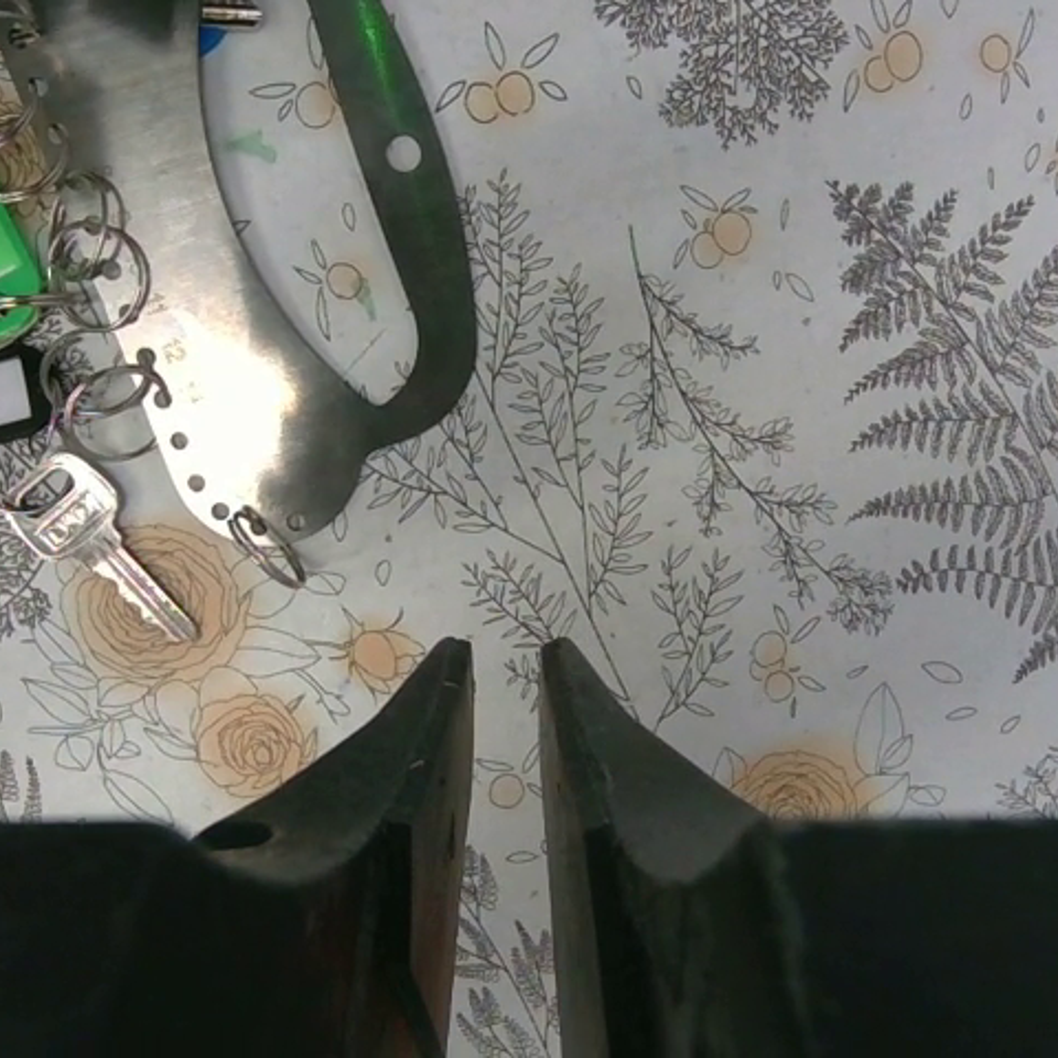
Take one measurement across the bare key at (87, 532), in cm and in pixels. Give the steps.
True size ≈ 5.3 cm
Endpoints: (31, 476), (193, 638)
Size in the image = √((193 − 31)² + (638 − 476)²) = 229 px
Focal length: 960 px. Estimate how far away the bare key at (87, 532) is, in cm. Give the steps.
Distance = focal length × true size ÷ size in the image = 960 × 5.3 ÷ 229 = 22.2 cm
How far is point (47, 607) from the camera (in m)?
0.22
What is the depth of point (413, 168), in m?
0.22
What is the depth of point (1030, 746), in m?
0.26
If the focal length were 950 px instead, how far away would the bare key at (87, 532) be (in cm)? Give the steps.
Distance = focal length × true size ÷ size in the image = 950 × 5.3 ÷ 229 = 22.0 cm
